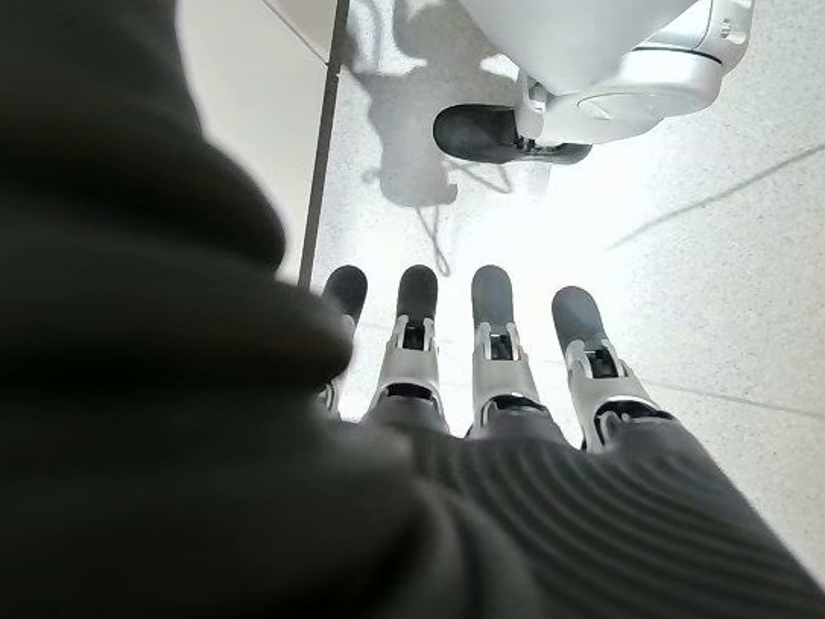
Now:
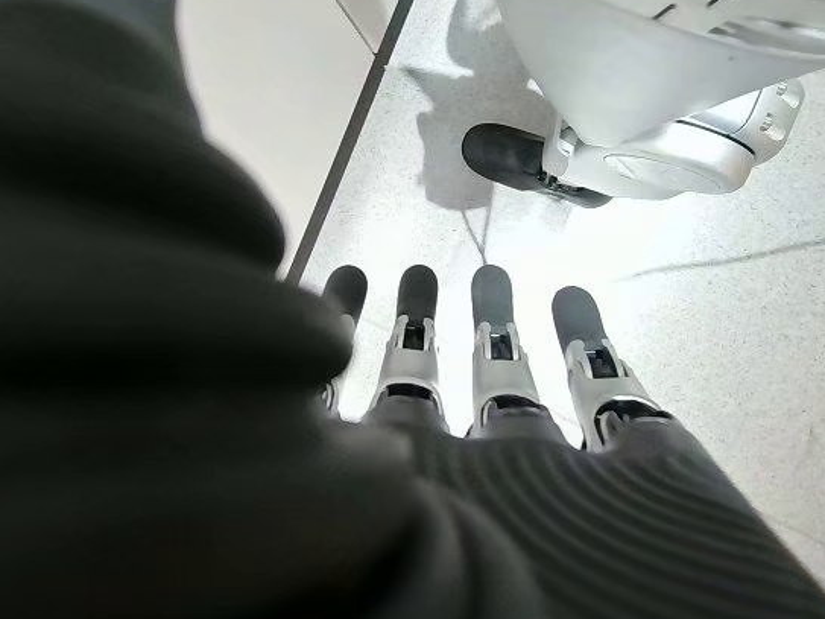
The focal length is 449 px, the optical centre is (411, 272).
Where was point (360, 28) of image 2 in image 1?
[311, 43]
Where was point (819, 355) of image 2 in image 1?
[823, 248]
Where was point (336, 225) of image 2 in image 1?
[328, 243]
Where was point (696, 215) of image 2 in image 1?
[674, 145]
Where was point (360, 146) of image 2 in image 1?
[333, 160]
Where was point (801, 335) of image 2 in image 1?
[801, 234]
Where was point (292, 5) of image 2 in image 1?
[241, 33]
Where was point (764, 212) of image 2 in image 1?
[738, 126]
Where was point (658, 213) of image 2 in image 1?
[638, 152]
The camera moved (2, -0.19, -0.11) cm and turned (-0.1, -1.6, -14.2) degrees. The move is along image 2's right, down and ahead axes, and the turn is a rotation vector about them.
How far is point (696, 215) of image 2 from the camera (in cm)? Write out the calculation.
Same point in image 1: (674, 145)
Lens distortion: small
With the camera's turn undone = (674, 145) rotated by (0.1, 1.6, 14.2) degrees = (715, 213)
Disparity in x = 715 - 696 = 19 px
Pixels from centre = 715 - 411 = 304 px
Depth = (focal length × move right - pixels from centre × move ahead) / disparity = (449 × 2 - 304 × (-0.11)) / 19 = (898 - (-33.44)) / 19 = 931.44 / 19 = 49.0 cm
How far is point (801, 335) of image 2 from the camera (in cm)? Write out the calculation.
Same point in image 1: (801, 234)
Lens distortion: small
With the camera's turn undone = (801, 234) rotated by (0.1, 1.6, 14.2) degrees = (821, 333)
Disparity in x = 821 - 801 = 20 px
Pixels from centre = 821 - 411 = 410 px
Depth = (focal length × move right - pixels from centre × move ahead) / disparity = (449 × 2 - 410 × (-0.11)) / 20 = (898 - (-45.1)) / 20 = 943.1 / 20 = 47.2 cm
